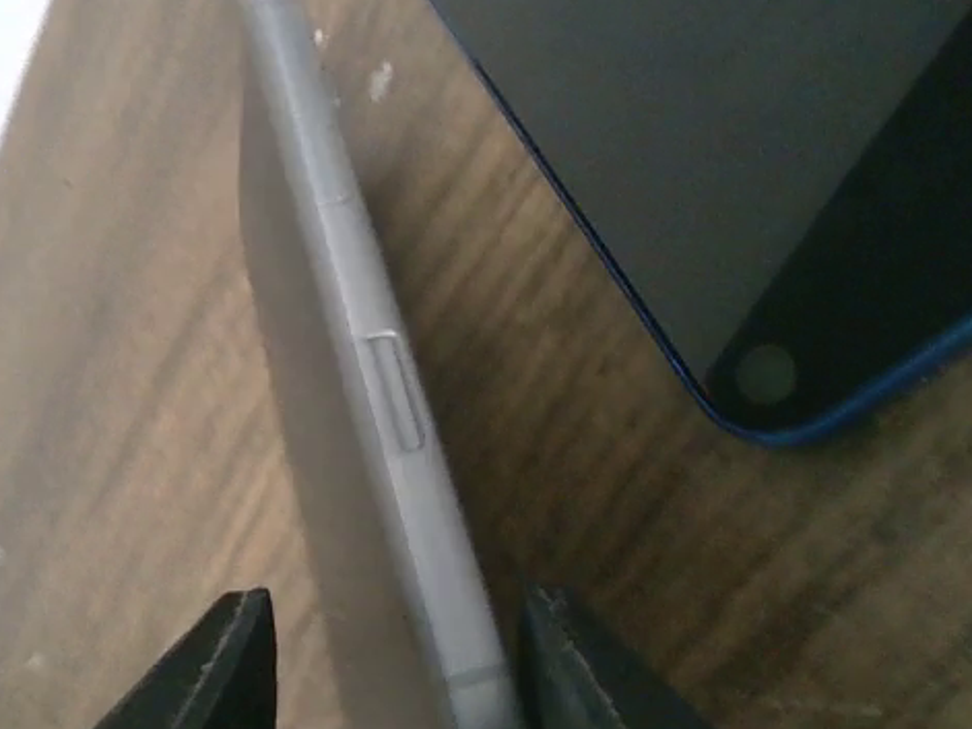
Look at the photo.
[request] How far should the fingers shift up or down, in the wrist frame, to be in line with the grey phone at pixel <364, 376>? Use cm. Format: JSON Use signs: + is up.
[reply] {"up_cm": 2.6}
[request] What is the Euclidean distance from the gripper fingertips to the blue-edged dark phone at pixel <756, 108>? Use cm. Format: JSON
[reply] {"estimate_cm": 7.9}
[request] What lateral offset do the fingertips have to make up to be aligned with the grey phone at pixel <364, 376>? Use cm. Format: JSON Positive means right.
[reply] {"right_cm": -0.4}
